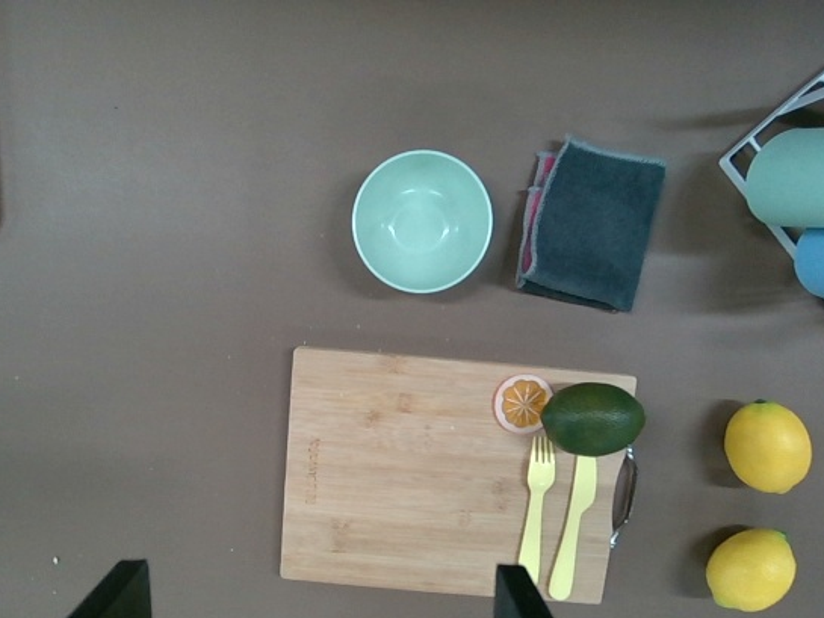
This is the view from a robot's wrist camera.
Specify the displacement of the fingertips to the mint bowl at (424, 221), resolved along the gripper's left-right, up-down and forward-back axes.
(A) left: 6.8 cm, down: 14.8 cm and forward: 39.5 cm
(B) right: 6.8 cm, down: 14.8 cm and forward: 39.5 cm
(C) left: 6.8 cm, up: 14.8 cm and forward: 39.5 cm
(D) right: 6.8 cm, up: 14.8 cm and forward: 39.5 cm

D

Quick check: fingertips to the cutting board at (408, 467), along the approach axis, how far?
(A) 40.2 cm
(B) 65.0 cm

A

how far left-right is the cutting board relative to the hand
(A) right: 5.6 cm
(B) left: 5.6 cm

A

